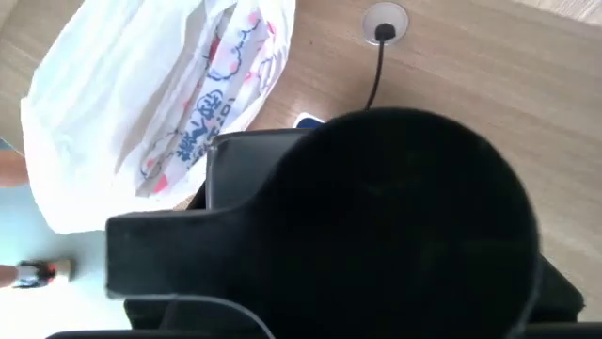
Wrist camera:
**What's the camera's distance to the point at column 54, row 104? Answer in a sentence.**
The depth of the point at column 54, row 104 is 11.7 in.

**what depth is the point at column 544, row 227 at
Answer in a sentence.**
The distance between the lens and the point at column 544, row 227 is 11.8 in.

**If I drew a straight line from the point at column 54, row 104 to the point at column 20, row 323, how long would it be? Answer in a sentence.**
The distance from the point at column 54, row 104 to the point at column 20, row 323 is 59.9 in.

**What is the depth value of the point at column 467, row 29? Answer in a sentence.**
The distance from the camera to the point at column 467, row 29 is 14.2 in.

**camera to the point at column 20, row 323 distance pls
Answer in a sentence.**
Judging by eye, the point at column 20, row 323 is 49.7 in from the camera.

